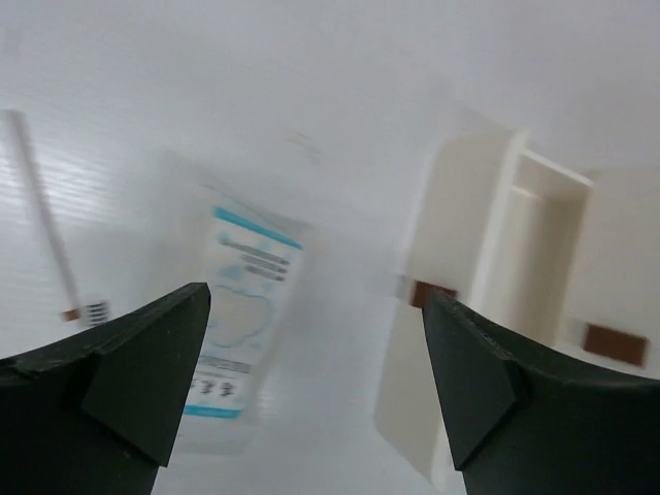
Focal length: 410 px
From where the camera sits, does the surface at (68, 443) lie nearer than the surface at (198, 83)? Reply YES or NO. YES.
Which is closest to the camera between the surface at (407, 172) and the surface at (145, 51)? surface at (145, 51)
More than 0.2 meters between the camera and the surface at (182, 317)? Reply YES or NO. NO.
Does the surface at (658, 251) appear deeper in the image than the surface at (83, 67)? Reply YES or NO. YES.
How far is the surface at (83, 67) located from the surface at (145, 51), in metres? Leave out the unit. 0.036
